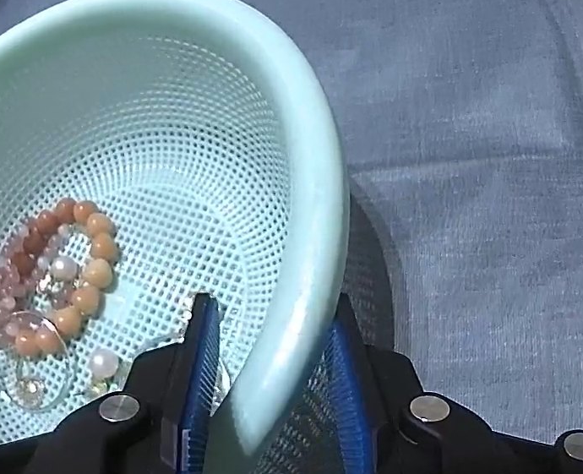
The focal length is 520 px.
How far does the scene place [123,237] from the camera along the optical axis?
20.6 cm

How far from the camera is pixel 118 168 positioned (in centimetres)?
21.0

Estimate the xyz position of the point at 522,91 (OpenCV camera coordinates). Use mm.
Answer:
(93, -56, 186)

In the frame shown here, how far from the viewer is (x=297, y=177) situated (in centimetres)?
12.1

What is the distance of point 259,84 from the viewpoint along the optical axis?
0.147 meters

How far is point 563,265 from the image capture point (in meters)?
0.153

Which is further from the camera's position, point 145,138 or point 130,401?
point 145,138

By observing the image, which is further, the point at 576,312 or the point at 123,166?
the point at 123,166

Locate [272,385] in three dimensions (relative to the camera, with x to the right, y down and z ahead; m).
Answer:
(-0.004, 0.031, 0.103)

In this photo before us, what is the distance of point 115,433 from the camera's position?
7.3 centimetres

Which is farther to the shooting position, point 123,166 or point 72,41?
point 123,166

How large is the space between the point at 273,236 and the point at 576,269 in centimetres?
10.3

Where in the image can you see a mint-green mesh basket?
(321, 160)

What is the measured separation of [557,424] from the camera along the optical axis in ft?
0.435

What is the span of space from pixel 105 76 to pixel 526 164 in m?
0.166

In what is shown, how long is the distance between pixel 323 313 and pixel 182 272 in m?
0.096

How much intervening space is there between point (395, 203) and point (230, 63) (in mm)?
75

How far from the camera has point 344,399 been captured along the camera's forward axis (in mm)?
90
